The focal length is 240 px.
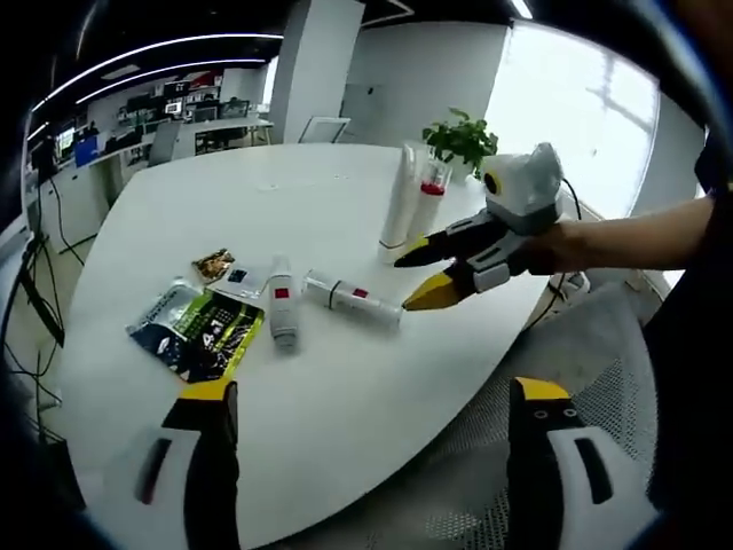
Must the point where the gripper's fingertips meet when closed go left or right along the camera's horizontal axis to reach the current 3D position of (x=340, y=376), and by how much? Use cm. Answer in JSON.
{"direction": "left", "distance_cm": 2.8}

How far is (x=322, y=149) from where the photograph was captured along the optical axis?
3.226 feet

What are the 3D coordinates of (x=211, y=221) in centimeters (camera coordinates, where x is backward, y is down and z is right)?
(-38.2, -10.0, -30.8)

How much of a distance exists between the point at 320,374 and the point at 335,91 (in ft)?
10.605

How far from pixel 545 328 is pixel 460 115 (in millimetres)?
1076

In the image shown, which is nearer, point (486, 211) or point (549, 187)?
point (549, 187)

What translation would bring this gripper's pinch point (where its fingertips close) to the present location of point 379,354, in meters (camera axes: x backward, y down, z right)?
(-0.128, 0.036, 0.011)

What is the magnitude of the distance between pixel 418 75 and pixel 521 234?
10.562 feet

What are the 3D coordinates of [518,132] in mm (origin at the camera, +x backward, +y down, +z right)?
(-1825, -1447, 1490)

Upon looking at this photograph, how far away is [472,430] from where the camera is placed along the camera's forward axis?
0.194 meters

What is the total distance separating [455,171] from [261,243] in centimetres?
95.7

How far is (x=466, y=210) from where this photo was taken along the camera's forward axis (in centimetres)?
70.4

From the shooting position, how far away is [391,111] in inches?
107.17

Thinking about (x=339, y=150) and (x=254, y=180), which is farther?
(x=339, y=150)

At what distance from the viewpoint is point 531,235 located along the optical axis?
0.186 meters

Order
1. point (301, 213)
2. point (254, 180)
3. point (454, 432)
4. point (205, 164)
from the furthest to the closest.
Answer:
point (205, 164)
point (254, 180)
point (301, 213)
point (454, 432)

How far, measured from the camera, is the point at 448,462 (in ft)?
0.548

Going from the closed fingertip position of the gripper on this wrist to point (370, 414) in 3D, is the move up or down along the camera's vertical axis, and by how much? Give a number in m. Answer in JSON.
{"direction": "down", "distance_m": 0.079}

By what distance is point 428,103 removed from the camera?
7.654 ft

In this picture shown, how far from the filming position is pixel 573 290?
4.062 feet

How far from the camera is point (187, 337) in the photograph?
7.91 inches

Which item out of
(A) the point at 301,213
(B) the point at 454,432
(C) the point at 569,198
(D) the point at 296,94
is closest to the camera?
(B) the point at 454,432

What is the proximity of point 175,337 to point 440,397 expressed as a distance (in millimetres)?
294

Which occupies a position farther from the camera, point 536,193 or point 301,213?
point 301,213

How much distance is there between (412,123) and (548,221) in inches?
120.18

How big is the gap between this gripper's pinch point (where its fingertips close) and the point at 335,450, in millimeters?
110

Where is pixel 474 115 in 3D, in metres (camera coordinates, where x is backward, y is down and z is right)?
(-2.039, -1.722, 1.110)
